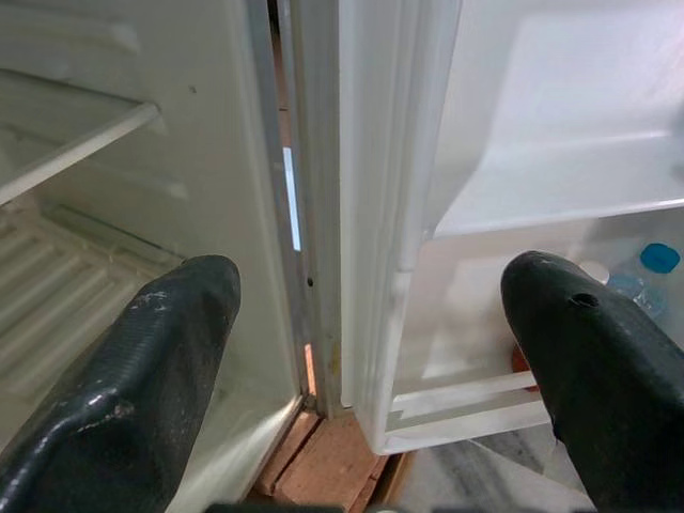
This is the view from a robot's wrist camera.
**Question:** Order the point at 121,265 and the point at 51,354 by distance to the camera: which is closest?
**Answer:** point at 51,354

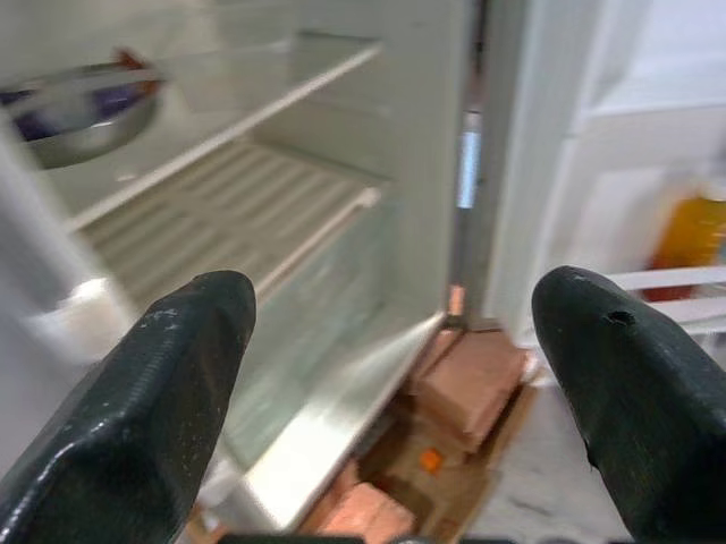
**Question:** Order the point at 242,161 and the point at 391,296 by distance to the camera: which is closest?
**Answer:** point at 242,161

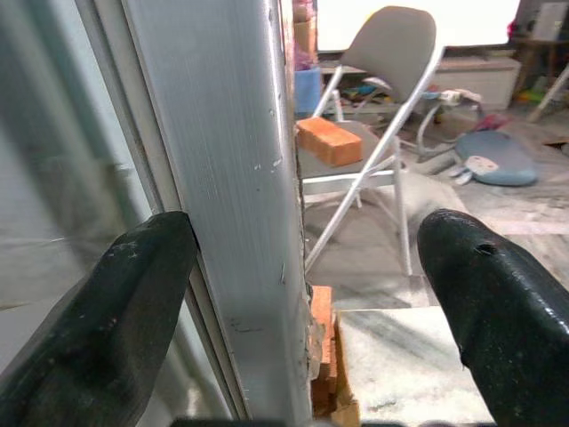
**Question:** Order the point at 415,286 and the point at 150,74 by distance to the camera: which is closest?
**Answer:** point at 150,74

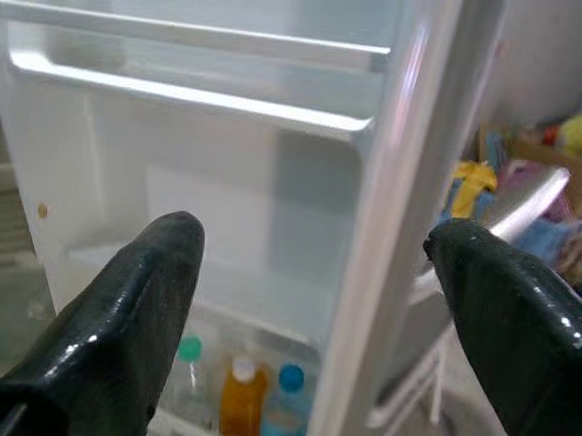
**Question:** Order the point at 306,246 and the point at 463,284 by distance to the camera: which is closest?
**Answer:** point at 463,284

